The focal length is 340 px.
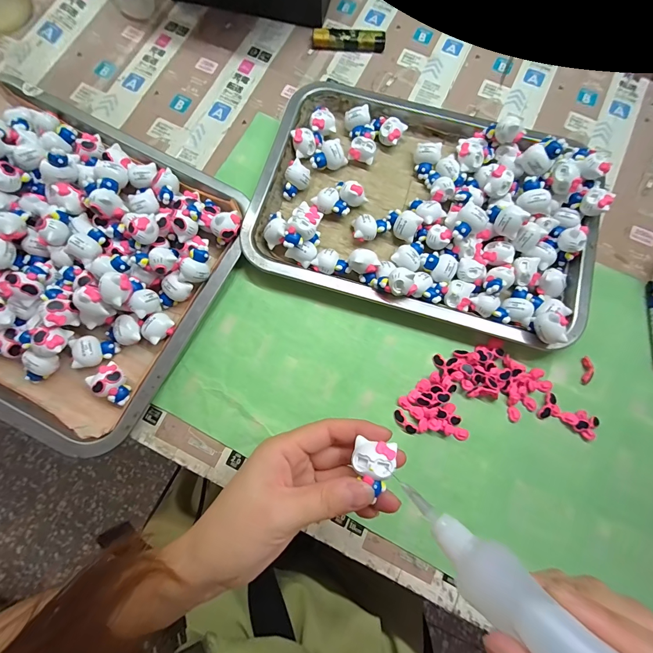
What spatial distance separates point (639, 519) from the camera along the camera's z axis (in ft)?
0.881

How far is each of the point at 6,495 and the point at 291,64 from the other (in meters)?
1.356

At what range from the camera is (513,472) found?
27.7cm

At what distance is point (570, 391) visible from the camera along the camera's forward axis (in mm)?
292

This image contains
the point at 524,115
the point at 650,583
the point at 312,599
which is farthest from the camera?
the point at 524,115

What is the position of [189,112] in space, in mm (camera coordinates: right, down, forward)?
(-146, -228, 358)

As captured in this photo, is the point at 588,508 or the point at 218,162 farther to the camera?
the point at 218,162

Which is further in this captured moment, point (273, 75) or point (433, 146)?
point (273, 75)

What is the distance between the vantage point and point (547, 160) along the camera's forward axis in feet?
0.942

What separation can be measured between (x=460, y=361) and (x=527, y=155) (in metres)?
0.189

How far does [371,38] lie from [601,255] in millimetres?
329

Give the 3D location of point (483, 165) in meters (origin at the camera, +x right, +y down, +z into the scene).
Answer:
(0.149, -0.153, 0.318)

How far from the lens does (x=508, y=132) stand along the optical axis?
305 mm

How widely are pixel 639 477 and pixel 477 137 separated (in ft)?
1.087

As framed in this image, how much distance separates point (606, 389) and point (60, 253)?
0.486 metres

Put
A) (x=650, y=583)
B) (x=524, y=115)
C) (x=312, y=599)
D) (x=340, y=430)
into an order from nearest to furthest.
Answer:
1. (x=340, y=430)
2. (x=650, y=583)
3. (x=312, y=599)
4. (x=524, y=115)

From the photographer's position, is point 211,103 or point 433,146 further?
point 211,103

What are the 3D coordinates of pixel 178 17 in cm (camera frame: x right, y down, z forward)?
(-17.0, -35.4, 38.5)

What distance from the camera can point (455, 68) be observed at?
374mm

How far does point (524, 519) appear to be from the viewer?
0.880ft

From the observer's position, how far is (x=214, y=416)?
0.930 feet

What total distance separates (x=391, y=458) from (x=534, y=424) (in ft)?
0.549

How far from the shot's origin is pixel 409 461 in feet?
0.904
